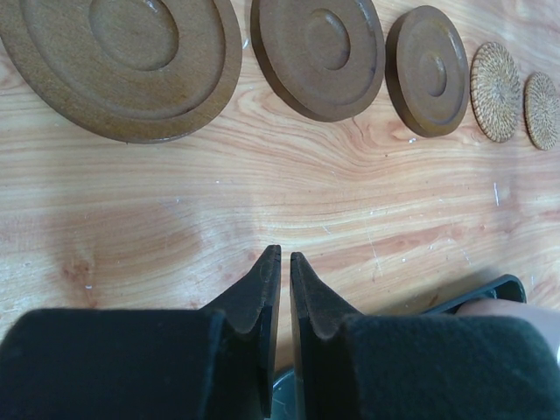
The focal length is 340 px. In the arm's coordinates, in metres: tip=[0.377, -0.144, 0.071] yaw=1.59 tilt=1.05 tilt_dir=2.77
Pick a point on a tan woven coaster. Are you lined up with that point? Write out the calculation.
Tan woven coaster: at (494, 76)
Where the gripper would land if lowered straight down: (228, 249)
Offset right in the picture: about 0.298 m
Offset up in the picture: about 0.182 m
Picture right, in the arm's axes = (cos(yaw), sin(yaw)) = (cos(1.59), sin(1.59)) = (-0.019, 1.000)
Picture up, in the arm's axes = (-sin(yaw), cos(yaw)) = (-1.000, -0.019)
Move = offset right * picture right + offset up * picture up = 0.298 * (-0.019, 1.000) + 0.182 * (-1.000, -0.019) = (-0.188, 0.295) m
Goal = tip + move = (0.377, -0.144) + (-0.188, 0.295) = (0.189, 0.151) m
Distance to move = sqrt((-0.188)^2 + 0.295^2) = 0.350 m
Lined up (within 0.02 m)? 0.350 >= 0.02, so no
